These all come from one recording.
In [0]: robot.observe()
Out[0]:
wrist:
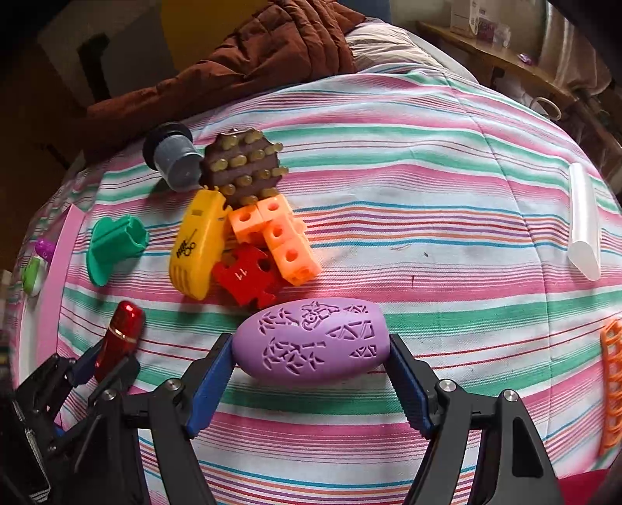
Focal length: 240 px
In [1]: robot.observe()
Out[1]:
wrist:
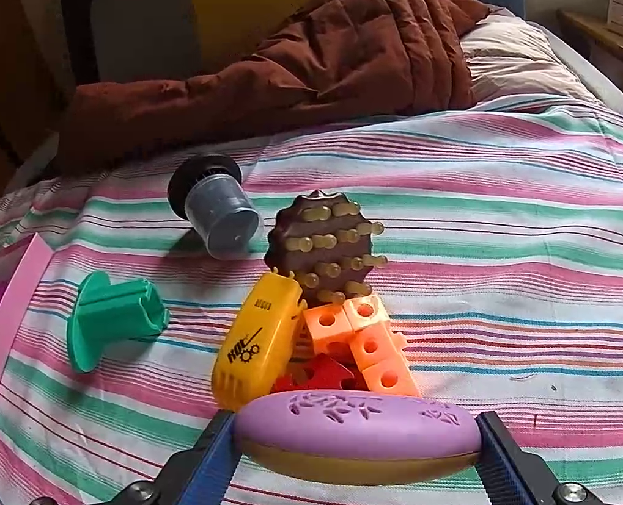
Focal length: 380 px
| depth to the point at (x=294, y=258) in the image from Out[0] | 136mm |
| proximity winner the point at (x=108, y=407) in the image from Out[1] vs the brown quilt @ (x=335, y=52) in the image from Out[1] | the point at (x=108, y=407) in the image from Out[1] |
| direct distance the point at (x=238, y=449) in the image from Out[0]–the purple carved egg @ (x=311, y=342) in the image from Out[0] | 85mm |
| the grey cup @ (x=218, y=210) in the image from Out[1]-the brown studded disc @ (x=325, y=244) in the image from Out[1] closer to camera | the brown studded disc |
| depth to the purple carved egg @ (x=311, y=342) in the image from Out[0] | 98mm |
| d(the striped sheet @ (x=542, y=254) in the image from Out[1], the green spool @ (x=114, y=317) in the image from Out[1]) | 262mm |
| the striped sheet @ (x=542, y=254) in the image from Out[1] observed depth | 198mm |
